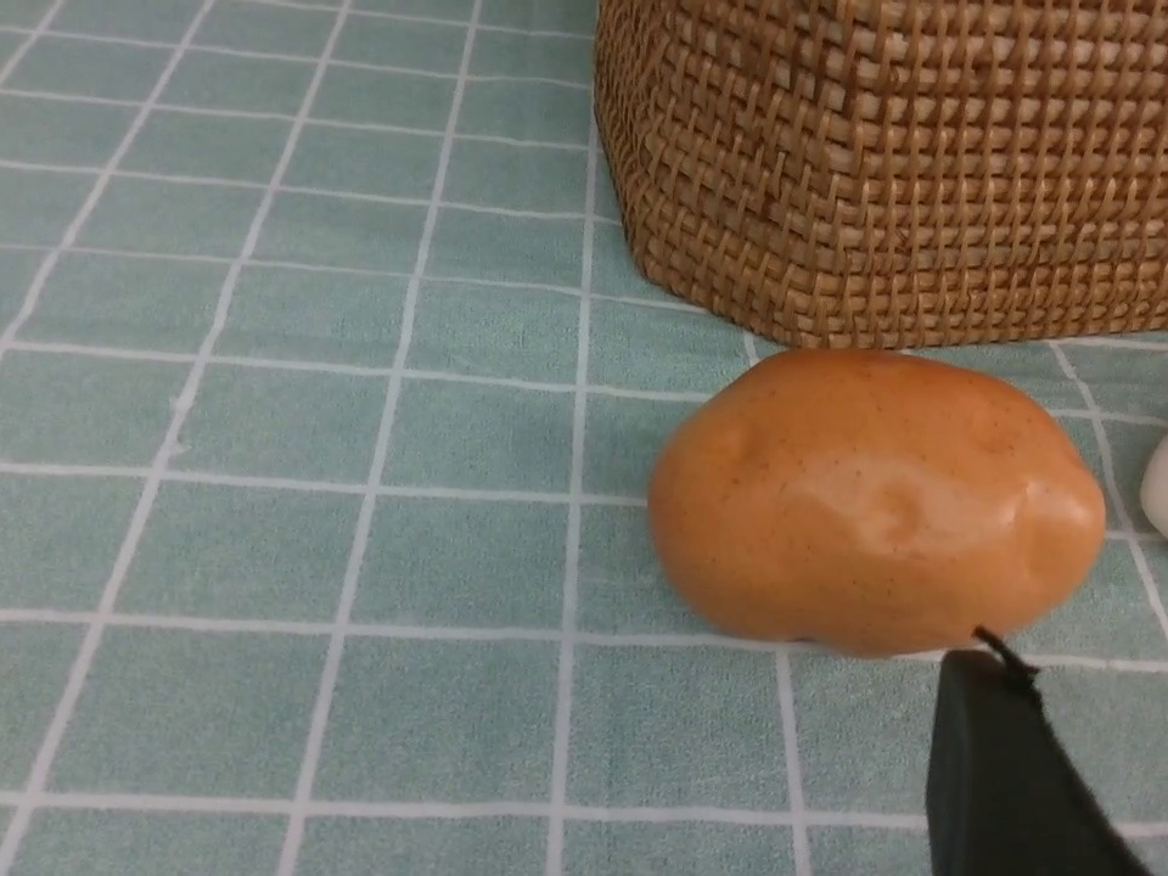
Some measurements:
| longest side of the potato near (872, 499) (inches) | 4 |
